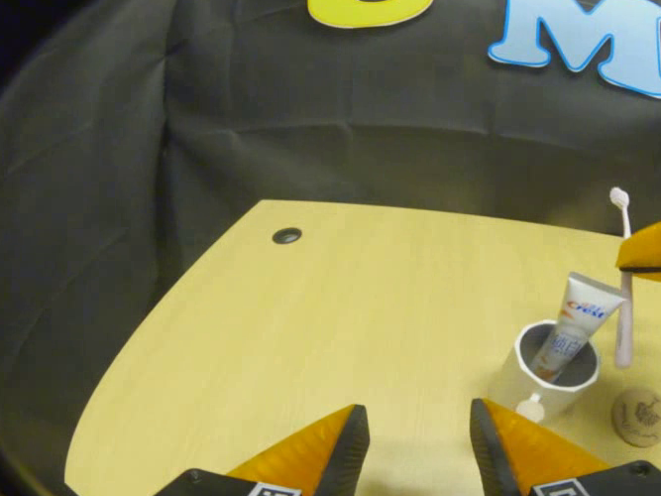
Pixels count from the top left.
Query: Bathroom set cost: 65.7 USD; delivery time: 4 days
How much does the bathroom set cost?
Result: 65.7 USD
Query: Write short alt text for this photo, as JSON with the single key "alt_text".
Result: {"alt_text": "A robot gripper above a light wood table with a toothpaste tube in a white mug and a toothbrush held nearby, against a dark cloth backdrop"}
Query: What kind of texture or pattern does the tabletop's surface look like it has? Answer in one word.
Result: Woodgrain
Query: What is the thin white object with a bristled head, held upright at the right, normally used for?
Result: Brushing teeth
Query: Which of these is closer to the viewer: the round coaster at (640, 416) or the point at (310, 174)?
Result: round coaster at (640, 416)
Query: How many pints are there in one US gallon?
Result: 8 pints
